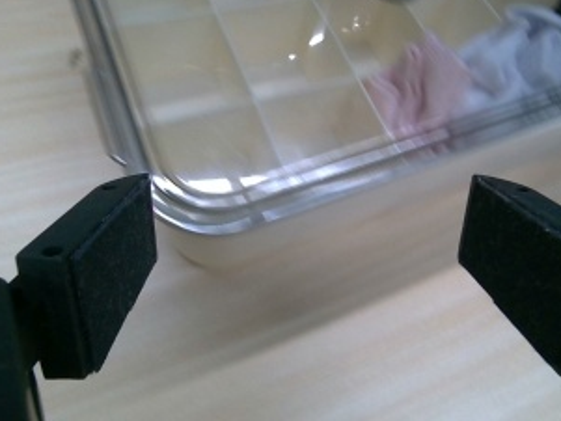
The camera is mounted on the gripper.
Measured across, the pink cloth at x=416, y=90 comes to 0.05 meters.
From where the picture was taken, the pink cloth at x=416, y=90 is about 0.21 meters away.
